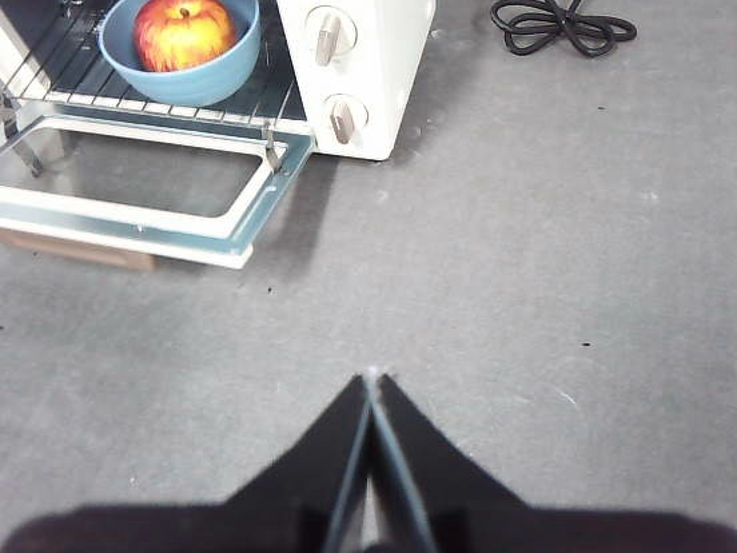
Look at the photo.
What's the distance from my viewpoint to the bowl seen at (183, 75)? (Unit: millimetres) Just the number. 412
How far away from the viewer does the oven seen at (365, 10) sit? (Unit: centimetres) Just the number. 39.0
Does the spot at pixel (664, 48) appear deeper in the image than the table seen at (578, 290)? yes
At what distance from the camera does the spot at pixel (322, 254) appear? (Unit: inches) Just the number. 19.7
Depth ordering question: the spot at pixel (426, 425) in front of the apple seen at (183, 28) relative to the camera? yes
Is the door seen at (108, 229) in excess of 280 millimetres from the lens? yes
